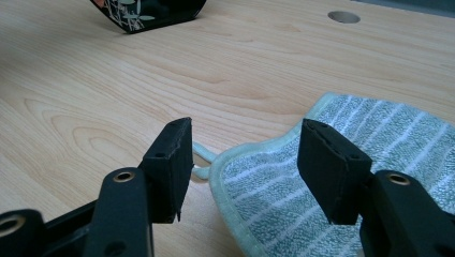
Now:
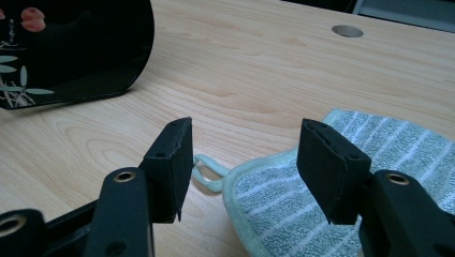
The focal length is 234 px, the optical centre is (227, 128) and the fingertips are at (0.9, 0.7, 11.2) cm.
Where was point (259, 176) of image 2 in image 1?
[248, 161]
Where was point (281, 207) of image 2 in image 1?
[270, 192]
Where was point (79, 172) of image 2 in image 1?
[65, 161]
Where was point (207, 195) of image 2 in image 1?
[196, 182]
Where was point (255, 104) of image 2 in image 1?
[248, 90]
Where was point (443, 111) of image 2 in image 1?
[440, 96]
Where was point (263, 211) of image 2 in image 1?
[251, 196]
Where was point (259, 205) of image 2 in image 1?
[247, 190]
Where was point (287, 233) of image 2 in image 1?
[275, 218]
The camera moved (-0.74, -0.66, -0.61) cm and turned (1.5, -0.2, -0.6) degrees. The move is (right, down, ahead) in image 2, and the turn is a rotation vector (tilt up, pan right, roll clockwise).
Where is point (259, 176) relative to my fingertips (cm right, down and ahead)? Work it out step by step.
In image 1: (248, 161)
Lens distortion: small
Corrected for the turn = (248, 161) rotated by (-1.5, 0.2, 0.6) degrees = (249, 168)
Disparity in x = 249 − 259 = -10 px
Pixels from centre = 249 − 227 = 22 px
Depth = (focal length × move right − pixels from centre × move ahead) / disparity = (234 × (-0.74) − 22 × (-0.61)) / (-10) = (-173.16 − (-13.42)) / (-10) = -159.74 / (-10) = 16.0 cm
Right of the camera = (x − centre x) × depth / focal length = (259 − 227) × 16.0 / 234 = 2.2 cm
Down from the camera = (y − centre y) × depth / focal length = (176 − 128) × 16.0 / 234 = 3.3 cm
From the fingertips = (right, down, depth) − fingertips = (2.2, 3.3, 16.0) − (0.9, 0.7, 11.2) = (1.3, 2.6, 4.8) cm
If I closed now, would that point be between the fingertips? no
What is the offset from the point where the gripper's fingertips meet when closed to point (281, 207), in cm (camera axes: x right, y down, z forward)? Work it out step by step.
In image 1: (270, 192)
Lens distortion: small
Corrected for the turn = (270, 192) rotated by (-1.5, 0.2, 0.6) degrees = (270, 199)
Disparity in x = 270 − 281 = -11 px
Pixels from centre = 270 − 227 = 43 px
Depth = (focal length × move right − pixels from centre × move ahead) / disparity = (234 × (-0.74) − 43 × (-0.61)) / (-11) = (-173.16 − (-26.23)) / (-11) = -146.93 / (-11) = 13.4 cm
Right of the camera = (x − centre x) × depth / focal length = (281 − 227) × 13.4 / 234 = 3.1 cm
Down from the camera = (y − centre y) × depth / focal length = (207 − 128) × 13.4 / 234 = 4.5 cm
From the fingertips = (right, down, depth) − fingertips = (3.1, 4.5, 13.4) − (0.9, 0.7, 11.2) = (2.2, 3.8, 2.2) cm
If I closed now, would that point be between the fingertips? no
